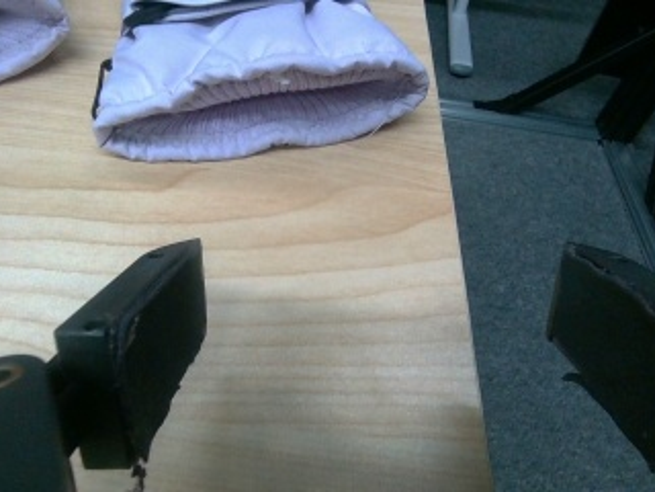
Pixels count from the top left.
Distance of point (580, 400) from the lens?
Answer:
The depth of point (580, 400) is 78.6 centimetres.
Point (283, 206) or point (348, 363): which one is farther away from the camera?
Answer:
Of point (283, 206) and point (348, 363), the more remote from the camera is point (283, 206).
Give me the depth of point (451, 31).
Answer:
In camera coordinates, point (451, 31) has a depth of 144.3 centimetres.
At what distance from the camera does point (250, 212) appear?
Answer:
Measured from the camera, point (250, 212) is 14.8 centimetres away.
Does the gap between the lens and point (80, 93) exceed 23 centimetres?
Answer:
No
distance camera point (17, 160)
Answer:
Along the camera's viewing axis, point (17, 160) is 15.5 centimetres out.
